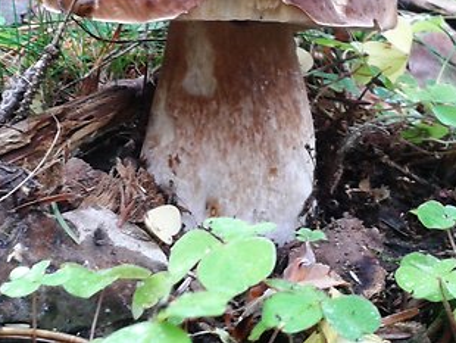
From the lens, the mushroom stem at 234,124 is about 13in away.
